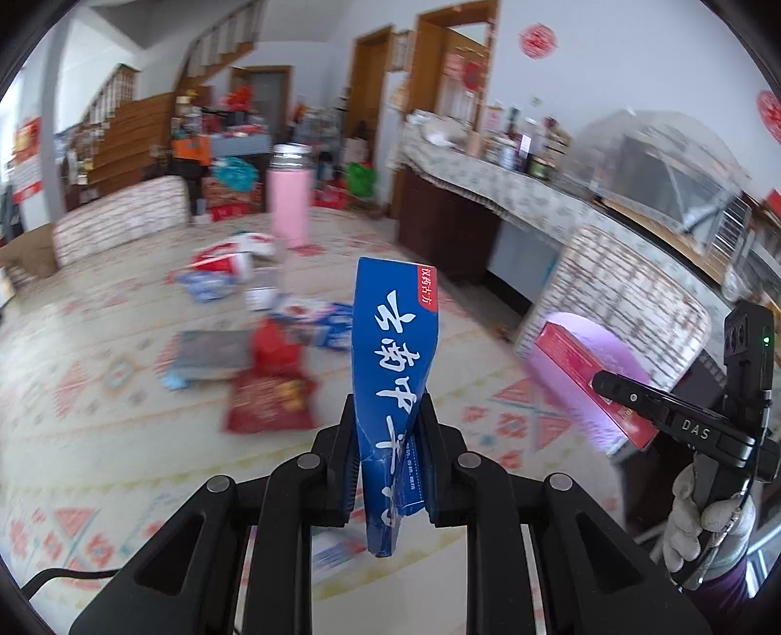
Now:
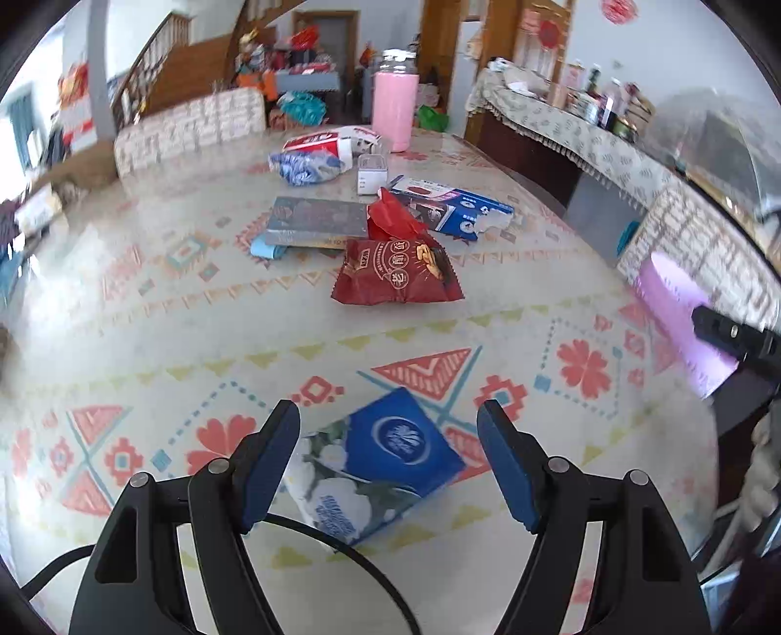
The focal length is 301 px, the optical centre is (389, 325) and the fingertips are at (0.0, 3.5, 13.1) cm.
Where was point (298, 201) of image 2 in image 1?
[197, 333]
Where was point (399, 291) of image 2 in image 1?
[271, 423]
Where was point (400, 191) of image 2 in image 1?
[279, 315]
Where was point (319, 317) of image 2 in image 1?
[222, 441]
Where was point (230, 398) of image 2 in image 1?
[163, 507]
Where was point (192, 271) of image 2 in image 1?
[125, 394]
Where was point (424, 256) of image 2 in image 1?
[288, 393]
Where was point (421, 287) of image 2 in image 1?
[287, 419]
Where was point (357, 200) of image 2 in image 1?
[248, 321]
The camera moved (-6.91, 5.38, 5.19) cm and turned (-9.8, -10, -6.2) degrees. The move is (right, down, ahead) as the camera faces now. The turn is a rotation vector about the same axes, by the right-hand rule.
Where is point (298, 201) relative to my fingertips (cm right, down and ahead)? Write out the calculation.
In image 1: (197, 333)
Lens distortion: too large to triangulate
Depth ~ 24.8 cm
Right of the camera ~ -8.3 cm
Down from the camera ~ -11.3 cm
From the fingertips = (right, down, depth) - fingertips = (-8.3, -11.3, 24.8) - (0.0, 3.5, 13.1) = (-8.3, -14.8, 11.7) cm
Between the fingers? no
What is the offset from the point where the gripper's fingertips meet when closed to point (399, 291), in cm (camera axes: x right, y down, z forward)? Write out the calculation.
In image 1: (271, 423)
Lens distortion: too large to triangulate
Depth ~ 20.1 cm
Right of the camera = (x - centre x) * depth / focal length = (399 - 389) * 20.1 / 301 = 0.7 cm
Down from the camera = (y - centre y) * depth / focal length = (291 - 325) * 20.1 / 301 = -2.3 cm
From the fingertips = (right, down, depth) - fingertips = (0.7, -2.3, 20.1) - (0.0, 3.5, 13.1) = (0.7, -5.8, 7.0) cm
Between the fingers? no
